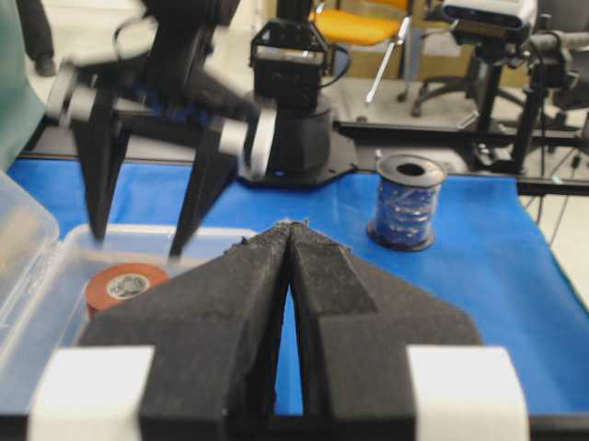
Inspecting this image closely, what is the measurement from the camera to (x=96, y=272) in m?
0.489

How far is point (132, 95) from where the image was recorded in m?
0.321

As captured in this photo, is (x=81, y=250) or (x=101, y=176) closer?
(x=101, y=176)

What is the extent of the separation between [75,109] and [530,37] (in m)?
0.551

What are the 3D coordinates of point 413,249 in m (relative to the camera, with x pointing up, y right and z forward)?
(-0.032, 0.127, 0.576)

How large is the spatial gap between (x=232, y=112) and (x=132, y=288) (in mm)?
159

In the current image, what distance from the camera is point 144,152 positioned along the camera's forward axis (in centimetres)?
74.1

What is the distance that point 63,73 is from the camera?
31.5 cm

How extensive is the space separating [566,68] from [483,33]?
145 mm

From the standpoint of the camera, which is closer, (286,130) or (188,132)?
(188,132)

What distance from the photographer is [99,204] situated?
32.0 centimetres

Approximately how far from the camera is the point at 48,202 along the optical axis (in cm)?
62.2

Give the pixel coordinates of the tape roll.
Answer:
(124, 284)

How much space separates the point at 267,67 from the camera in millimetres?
625

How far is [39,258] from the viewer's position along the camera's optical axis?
0.474 metres

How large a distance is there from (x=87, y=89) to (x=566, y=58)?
0.606 m

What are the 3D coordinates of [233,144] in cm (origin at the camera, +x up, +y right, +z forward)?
(3.9, -2.7, 31.5)

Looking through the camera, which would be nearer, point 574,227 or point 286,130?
point 286,130
